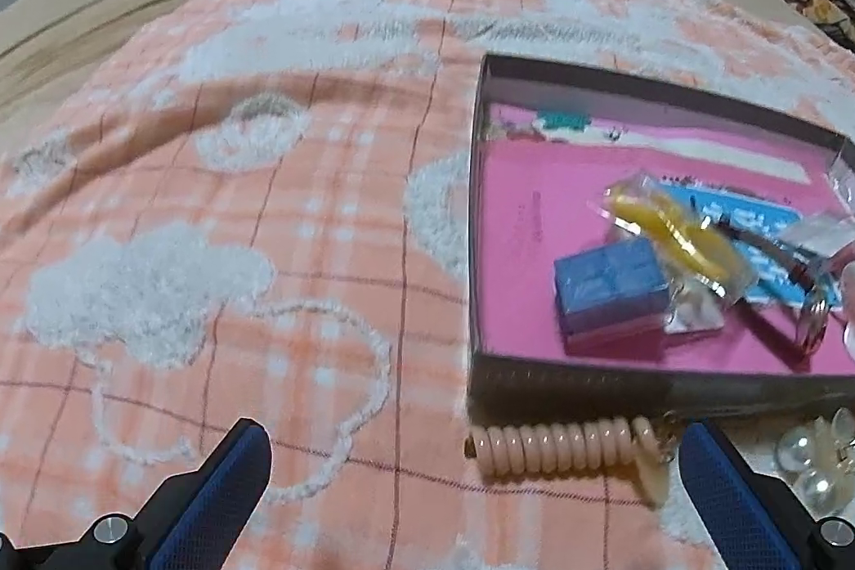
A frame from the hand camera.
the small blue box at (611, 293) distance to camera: 7 in
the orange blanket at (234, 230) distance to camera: 9 in
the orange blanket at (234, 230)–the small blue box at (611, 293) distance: 7 in
